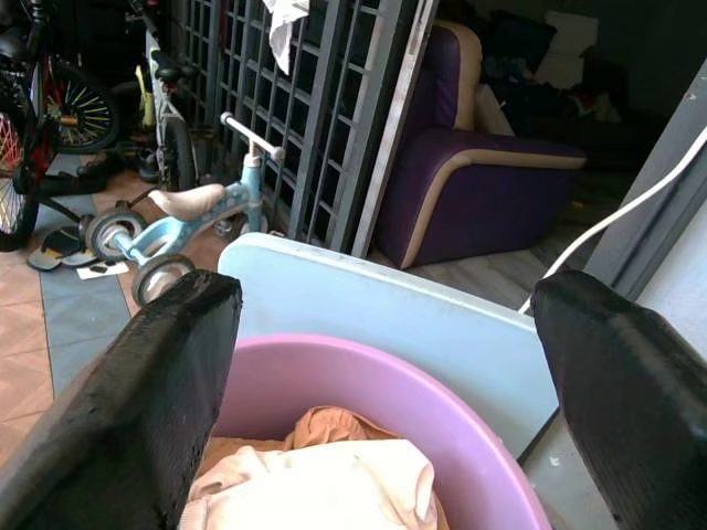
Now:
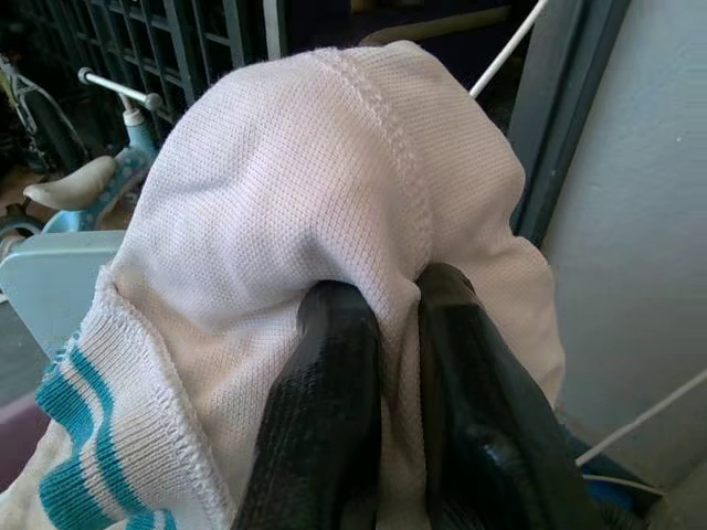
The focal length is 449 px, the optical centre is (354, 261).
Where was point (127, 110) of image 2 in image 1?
[250, 154]
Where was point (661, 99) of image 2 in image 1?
out of view
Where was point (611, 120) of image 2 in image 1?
[677, 276]
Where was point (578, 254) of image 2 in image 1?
hidden
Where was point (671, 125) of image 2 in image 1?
out of view
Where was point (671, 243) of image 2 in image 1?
out of view
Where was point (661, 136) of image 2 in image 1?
out of view
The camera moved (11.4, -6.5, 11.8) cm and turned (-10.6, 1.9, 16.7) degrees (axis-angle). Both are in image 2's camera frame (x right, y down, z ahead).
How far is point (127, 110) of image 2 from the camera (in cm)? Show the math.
Match in image 1: (250, 154)
Lens distortion: small
Corrected for the turn = (250, 154) rotated by (10.6, -1.9, -16.7) degrees = (187, 101)
Shift in x = 187 - 127 = 60 px
Pixels from centre = 187 - 354 = -167 px
Depth = (focal length * move right - pixels from centre * move ahead) / shift = (449 * 11.4 - (-167) * 11.8) / 60 = (5118.6 - (-1970.6)) / 60 = 7089.2 / 60 = 118.2 cm
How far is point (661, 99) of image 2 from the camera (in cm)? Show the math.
Match in image 1: out of view, so can't triangulate
Estimated depth ~ 49.5 cm
